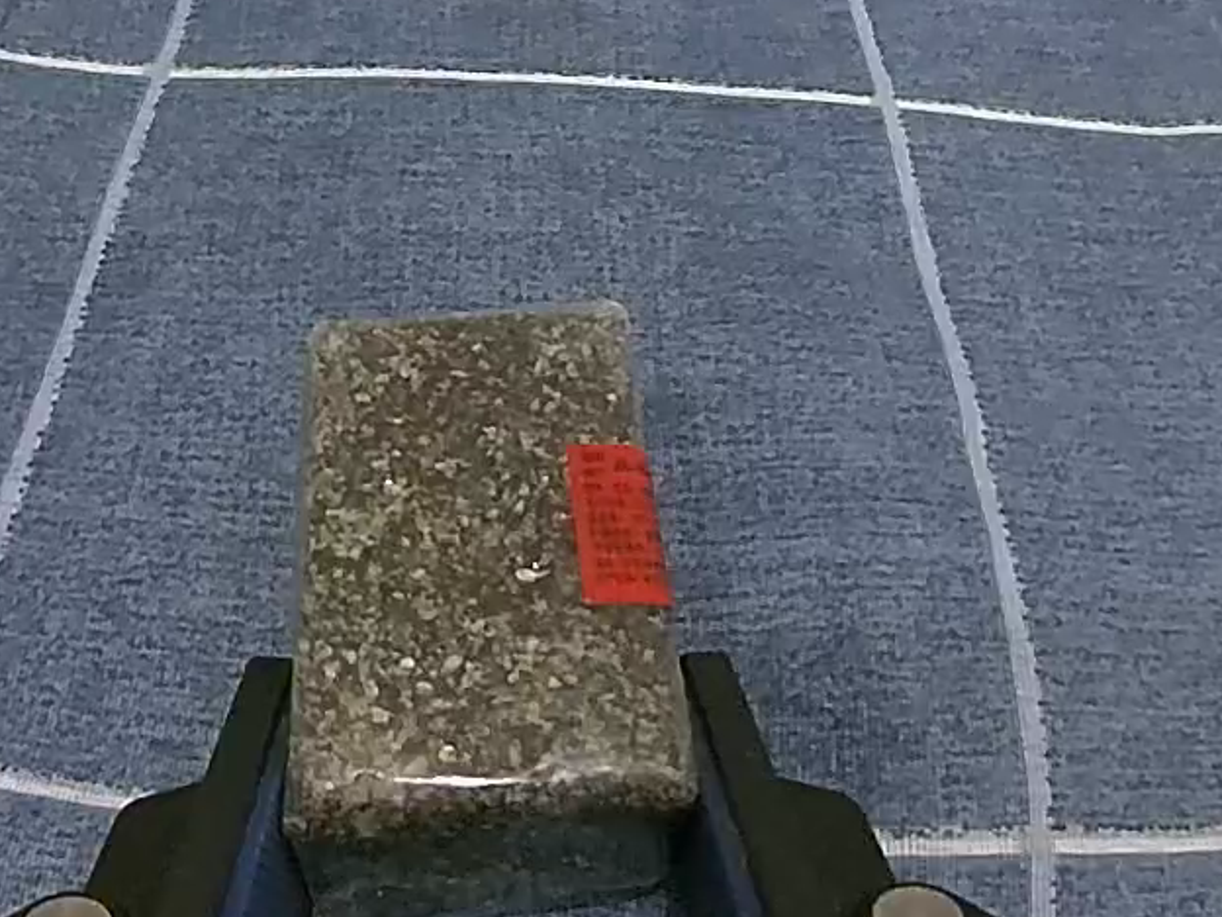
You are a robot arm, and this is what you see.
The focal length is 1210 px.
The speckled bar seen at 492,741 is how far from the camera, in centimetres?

It's 10.1 cm away.

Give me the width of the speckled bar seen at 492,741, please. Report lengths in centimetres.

3.3 cm

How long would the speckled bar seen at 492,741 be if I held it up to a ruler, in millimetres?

Somewhere around 62 mm.

